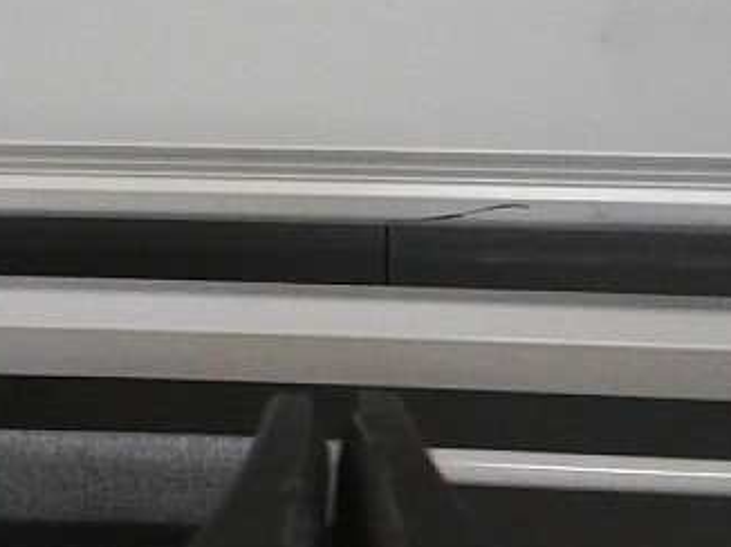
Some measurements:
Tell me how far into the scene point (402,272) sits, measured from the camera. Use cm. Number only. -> 26.9
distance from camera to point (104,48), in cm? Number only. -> 24.0
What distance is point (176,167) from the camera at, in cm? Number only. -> 25.5
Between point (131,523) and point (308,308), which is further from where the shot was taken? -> point (131,523)
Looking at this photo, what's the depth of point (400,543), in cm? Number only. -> 8.6
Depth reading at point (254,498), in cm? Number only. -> 9.1
